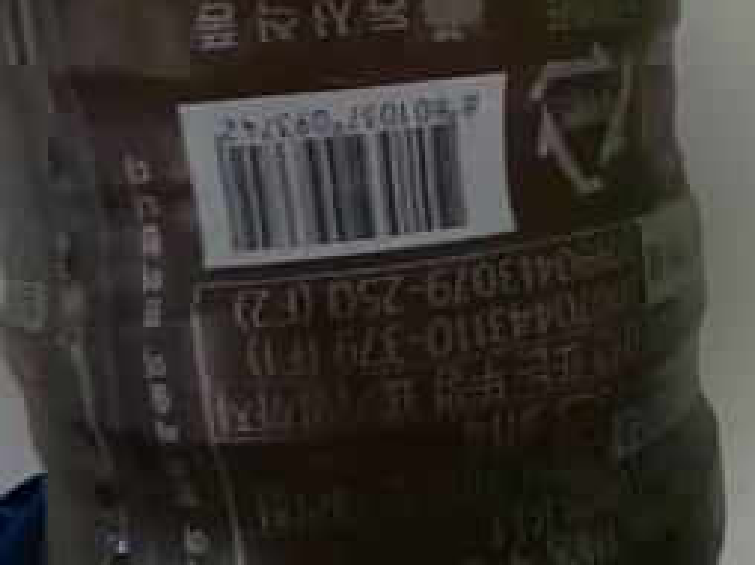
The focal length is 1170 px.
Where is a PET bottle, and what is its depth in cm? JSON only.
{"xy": [378, 489], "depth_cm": 8.9}
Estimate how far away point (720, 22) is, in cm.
16.3
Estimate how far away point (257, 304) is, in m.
0.087
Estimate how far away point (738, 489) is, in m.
0.167
